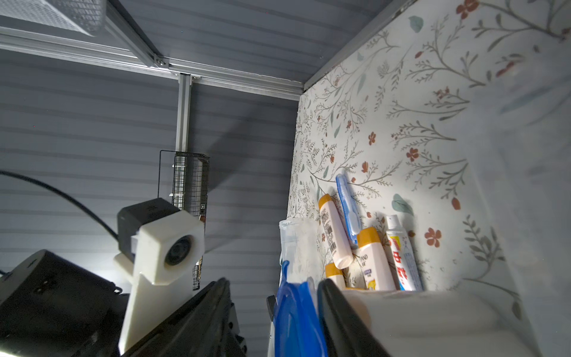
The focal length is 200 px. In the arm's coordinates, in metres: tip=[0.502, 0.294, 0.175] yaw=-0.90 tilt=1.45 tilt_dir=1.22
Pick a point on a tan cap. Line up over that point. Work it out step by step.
Tan cap: pixel (367, 237)
Spot straight below the gripper: (529, 296)
Offset right in the picture ≈ -0.110 m
Offset up in the picture ≈ 0.061 m
Picture right, in the arm's axes = (cos(yaw), sin(yaw)) = (cos(-0.90), sin(-0.90)) = (0.622, -0.783)
Picture up, in the arm's axes = (-sin(yaw), cos(yaw)) = (0.783, 0.622)
Move = offset right * picture right + offset up * picture up = -0.110 * (0.622, -0.783) + 0.061 * (0.783, 0.622) = (-0.021, 0.124) m
Goal = tip + move = (0.502, 0.294) + (-0.021, 0.124) = (0.481, 0.418) m
Distance to move = sqrt((-0.021)^2 + 0.124^2) = 0.126 m
Lined up before the move (within 0.02 m)? 0.126 >= 0.02, so no
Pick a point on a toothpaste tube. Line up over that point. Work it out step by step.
Toothpaste tube: pixel (405, 263)
Spot straight below the gripper: (529, 296)
Offset right in the picture ≈ -0.075 m
Offset up in the picture ≈ 0.029 m
Picture right, in the arm's axes = (cos(yaw), sin(yaw)) = (cos(-0.90), sin(-0.90)) = (0.622, -0.783)
Picture up, in the arm's axes = (-sin(yaw), cos(yaw)) = (0.783, 0.622)
Move = offset right * picture right + offset up * picture up = -0.075 * (0.622, -0.783) + 0.029 * (0.783, 0.622) = (-0.024, 0.077) m
Goal = tip + move = (0.502, 0.294) + (-0.024, 0.077) = (0.478, 0.371) m
Distance to move = sqrt((-0.024)^2 + 0.077^2) = 0.081 m
Lined up before the move (within 0.02 m)? 0.081 >= 0.02, so no
